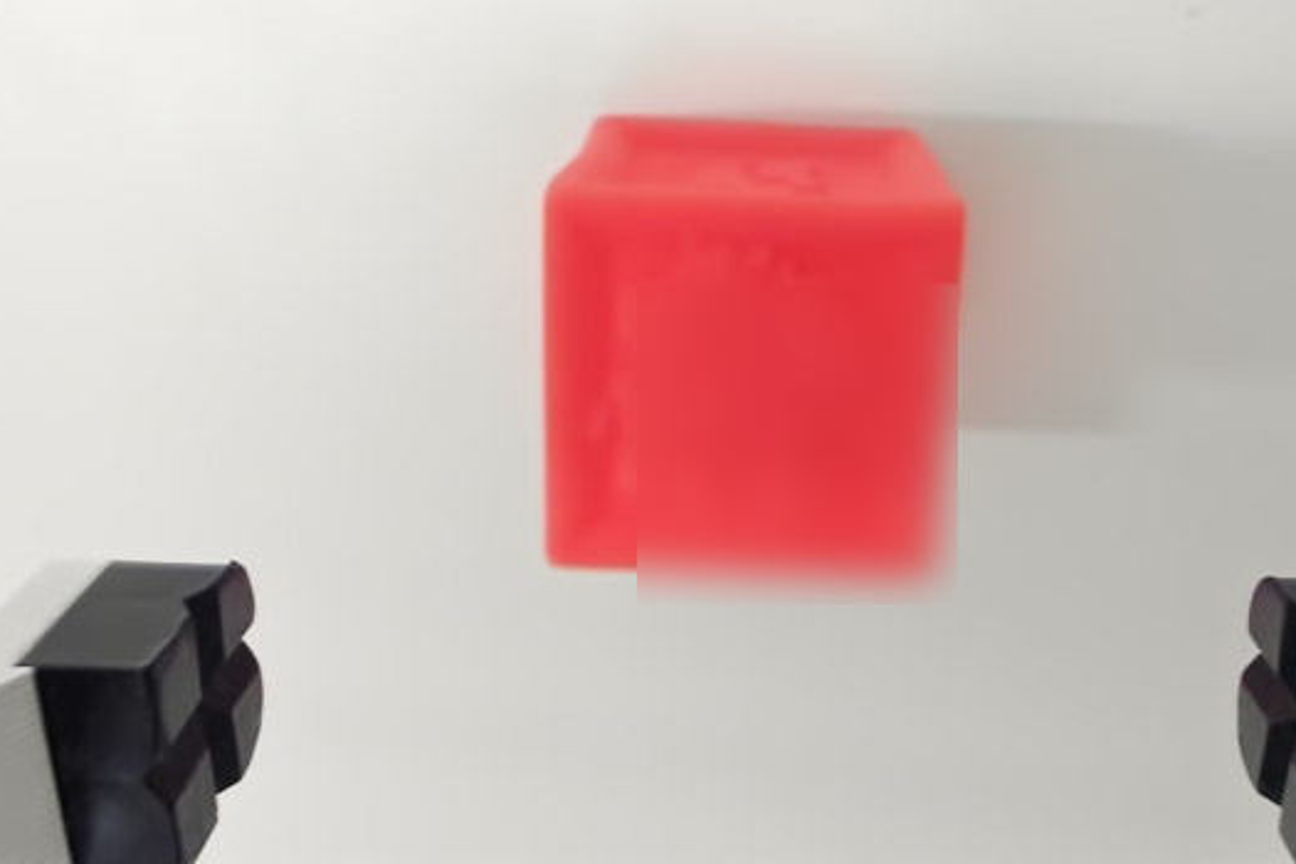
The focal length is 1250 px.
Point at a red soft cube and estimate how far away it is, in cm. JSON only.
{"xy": [751, 277], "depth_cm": 16.1}
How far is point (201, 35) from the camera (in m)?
0.201
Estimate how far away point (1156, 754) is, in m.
0.240
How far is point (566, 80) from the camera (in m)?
0.203
